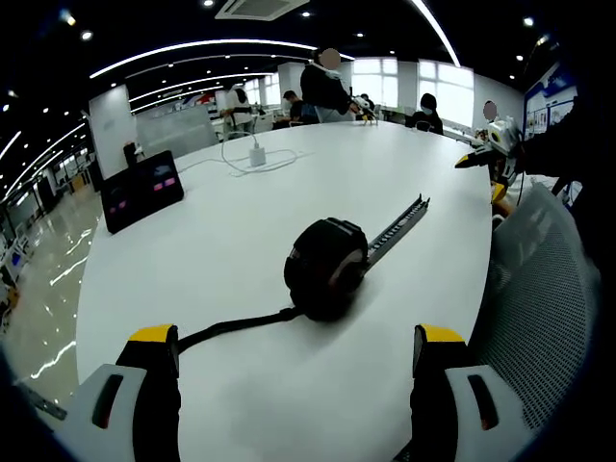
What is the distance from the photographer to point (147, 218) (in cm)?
38.5

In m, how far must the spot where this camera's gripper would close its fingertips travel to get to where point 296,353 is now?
0.071

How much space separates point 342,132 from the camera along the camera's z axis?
104.4 cm

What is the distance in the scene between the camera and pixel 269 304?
210 millimetres

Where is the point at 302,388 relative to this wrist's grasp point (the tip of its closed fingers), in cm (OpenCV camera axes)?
(-0.4, 7.2, 2.2)

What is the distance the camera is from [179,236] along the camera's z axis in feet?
1.040

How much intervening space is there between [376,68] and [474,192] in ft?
19.449

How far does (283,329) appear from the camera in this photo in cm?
18.5

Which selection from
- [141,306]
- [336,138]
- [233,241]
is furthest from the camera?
[336,138]

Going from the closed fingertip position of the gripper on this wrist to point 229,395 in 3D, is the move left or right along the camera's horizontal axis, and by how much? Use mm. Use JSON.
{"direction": "left", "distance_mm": 68}

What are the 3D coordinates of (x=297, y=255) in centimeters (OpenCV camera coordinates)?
(-0.4, 1.7, 16.8)

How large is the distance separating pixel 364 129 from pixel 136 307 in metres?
1.384

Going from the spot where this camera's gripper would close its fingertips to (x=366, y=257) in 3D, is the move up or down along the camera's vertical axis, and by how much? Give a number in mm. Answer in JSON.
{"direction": "up", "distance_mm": 35}

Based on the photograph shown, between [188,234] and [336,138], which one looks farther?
[336,138]

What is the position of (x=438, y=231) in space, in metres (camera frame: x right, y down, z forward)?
(0.233, -0.006, 0.296)

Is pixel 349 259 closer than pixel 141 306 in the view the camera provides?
Yes

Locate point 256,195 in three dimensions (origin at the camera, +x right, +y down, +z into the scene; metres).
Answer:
(-0.100, -0.083, 0.422)

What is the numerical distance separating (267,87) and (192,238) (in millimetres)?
6821

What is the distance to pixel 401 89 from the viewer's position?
3.809 m

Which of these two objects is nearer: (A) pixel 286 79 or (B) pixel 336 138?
(B) pixel 336 138

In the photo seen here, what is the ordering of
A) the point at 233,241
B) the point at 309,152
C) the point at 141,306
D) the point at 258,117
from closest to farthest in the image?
the point at 141,306 < the point at 233,241 < the point at 309,152 < the point at 258,117

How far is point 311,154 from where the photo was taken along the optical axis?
65.8cm

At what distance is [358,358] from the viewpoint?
156 millimetres

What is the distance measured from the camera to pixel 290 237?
0.995ft

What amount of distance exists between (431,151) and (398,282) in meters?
0.863

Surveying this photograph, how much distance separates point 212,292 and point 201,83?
6980 mm

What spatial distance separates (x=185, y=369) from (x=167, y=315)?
7.6cm
